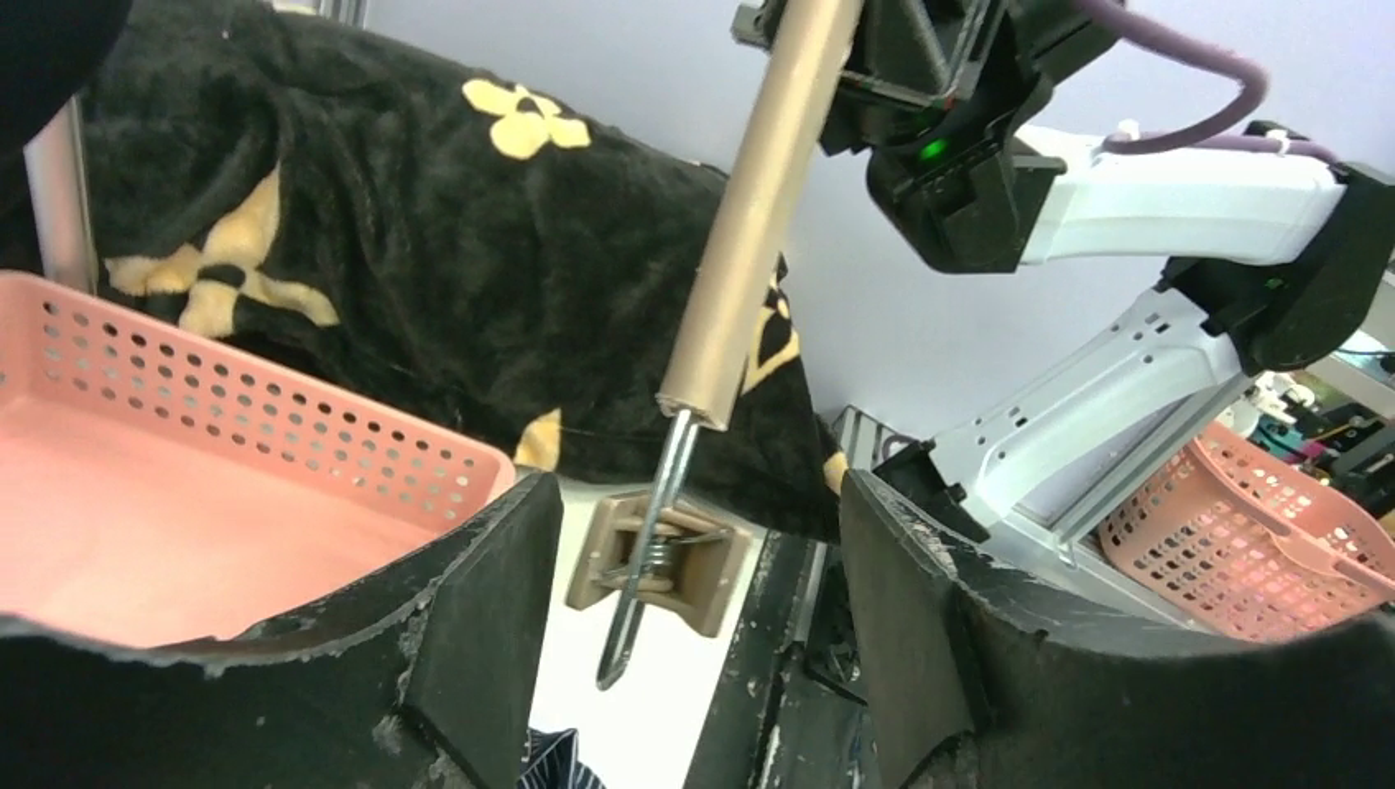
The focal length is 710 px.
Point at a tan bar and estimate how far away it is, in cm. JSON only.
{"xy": [811, 48], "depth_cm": 13.9}
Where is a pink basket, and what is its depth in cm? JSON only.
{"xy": [219, 485], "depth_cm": 42.5}
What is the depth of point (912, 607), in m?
0.096
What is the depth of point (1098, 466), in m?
0.814
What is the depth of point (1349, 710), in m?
0.035
